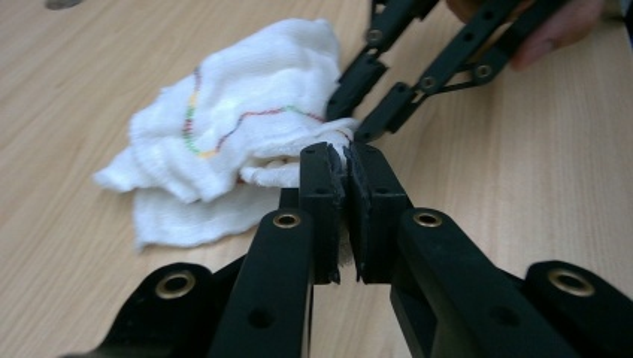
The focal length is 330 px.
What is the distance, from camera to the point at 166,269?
64 mm

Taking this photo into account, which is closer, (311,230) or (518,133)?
(311,230)

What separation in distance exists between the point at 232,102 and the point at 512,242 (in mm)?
169

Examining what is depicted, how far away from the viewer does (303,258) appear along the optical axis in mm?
65

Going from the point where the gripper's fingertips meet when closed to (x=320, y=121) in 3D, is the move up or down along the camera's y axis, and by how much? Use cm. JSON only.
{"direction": "up", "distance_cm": 2.6}

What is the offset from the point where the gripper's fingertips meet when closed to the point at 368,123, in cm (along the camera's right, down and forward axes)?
(2.1, -2.3, 5.3)

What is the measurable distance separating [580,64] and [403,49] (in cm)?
12.1

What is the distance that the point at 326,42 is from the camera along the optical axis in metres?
0.214

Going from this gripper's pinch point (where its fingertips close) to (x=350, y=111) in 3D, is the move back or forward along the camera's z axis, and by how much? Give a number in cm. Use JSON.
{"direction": "forward", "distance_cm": 6.5}

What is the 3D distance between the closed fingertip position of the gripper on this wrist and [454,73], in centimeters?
7.9

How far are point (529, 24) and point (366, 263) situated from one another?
0.393ft

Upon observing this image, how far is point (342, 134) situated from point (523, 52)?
8.2cm

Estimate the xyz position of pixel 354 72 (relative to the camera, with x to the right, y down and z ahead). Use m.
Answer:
(0.019, -0.054, 0.162)

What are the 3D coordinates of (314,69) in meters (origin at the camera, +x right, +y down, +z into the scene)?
(-0.002, -0.068, 0.199)

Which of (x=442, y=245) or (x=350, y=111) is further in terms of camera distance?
(x=350, y=111)

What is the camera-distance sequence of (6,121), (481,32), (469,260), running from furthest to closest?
(6,121) > (481,32) > (469,260)

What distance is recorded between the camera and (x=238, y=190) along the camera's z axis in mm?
186

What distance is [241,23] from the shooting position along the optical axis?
29.1 centimetres

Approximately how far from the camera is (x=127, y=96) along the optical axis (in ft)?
0.822

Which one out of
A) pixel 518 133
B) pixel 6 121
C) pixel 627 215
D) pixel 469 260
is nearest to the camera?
pixel 469 260

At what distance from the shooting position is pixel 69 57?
11.30 inches

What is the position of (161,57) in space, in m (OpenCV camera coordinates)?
(-0.132, -0.104, 0.274)

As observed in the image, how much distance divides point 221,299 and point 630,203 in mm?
210

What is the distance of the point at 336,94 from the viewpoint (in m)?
0.168

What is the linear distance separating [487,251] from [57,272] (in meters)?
0.229

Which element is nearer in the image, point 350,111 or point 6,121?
point 350,111

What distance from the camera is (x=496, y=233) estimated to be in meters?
0.166
